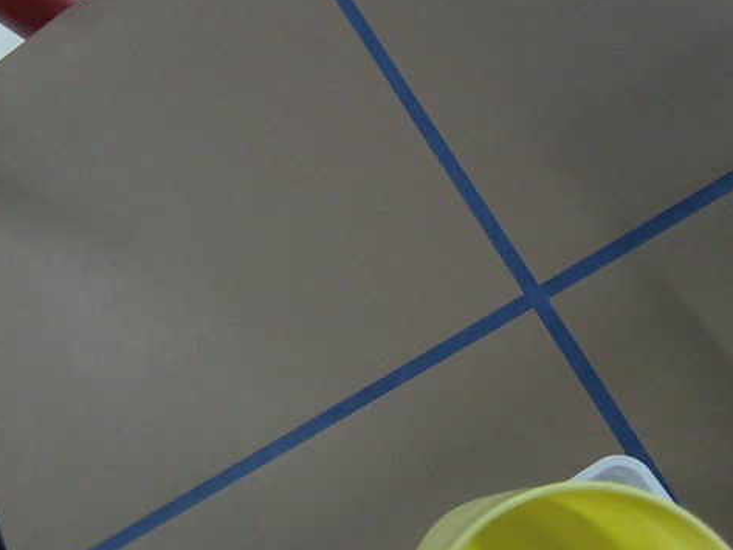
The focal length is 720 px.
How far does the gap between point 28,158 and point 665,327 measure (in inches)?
18.75

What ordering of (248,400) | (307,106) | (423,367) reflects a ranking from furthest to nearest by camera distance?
(307,106) > (248,400) > (423,367)

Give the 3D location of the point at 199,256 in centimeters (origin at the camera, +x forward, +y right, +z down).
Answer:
(50.1, -11.6, -1.3)

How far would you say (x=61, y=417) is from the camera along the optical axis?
0.51m

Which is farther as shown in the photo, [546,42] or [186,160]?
[186,160]

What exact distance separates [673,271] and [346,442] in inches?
8.52

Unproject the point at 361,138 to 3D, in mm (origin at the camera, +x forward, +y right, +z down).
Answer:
(482, -3, -91)

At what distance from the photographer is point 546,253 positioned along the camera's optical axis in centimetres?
43.1

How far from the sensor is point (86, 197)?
54.0 centimetres

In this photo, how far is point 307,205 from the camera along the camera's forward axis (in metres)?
0.48

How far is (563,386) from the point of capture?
0.41 meters

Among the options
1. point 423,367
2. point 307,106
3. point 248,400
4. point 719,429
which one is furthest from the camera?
point 307,106

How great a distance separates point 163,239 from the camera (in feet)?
1.68

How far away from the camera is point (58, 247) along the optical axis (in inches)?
21.17

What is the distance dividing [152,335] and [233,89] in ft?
0.61

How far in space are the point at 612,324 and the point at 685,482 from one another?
0.301 feet

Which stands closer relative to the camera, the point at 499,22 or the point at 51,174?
the point at 499,22

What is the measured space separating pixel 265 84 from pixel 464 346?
235 mm

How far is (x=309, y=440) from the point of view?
451 mm

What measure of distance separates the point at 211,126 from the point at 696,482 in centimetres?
38.5

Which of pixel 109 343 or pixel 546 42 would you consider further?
pixel 109 343

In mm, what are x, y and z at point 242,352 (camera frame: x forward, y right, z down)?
(476, -82, 51)

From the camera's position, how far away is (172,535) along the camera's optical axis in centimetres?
46.5
